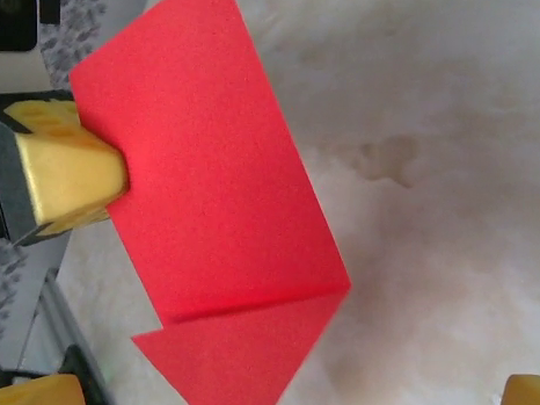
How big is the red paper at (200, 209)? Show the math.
True span: about 13.9 cm
Endpoints: (126, 28), (278, 397)
Span in pixels = sqrt((278 - 126)^2 + (397 - 28)^2) = 399 px
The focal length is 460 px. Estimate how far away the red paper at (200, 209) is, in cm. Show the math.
Depth = focal length * true span / span in pixels = 460 * 13.9 / 399 = 16.0 cm
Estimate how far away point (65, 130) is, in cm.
17.5
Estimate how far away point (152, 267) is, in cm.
17.8
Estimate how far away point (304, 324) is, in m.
0.154
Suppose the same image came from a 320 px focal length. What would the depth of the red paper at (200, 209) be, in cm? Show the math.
Depth = focal length * true span / span in pixels = 320 * 13.9 / 399 = 11.1 cm
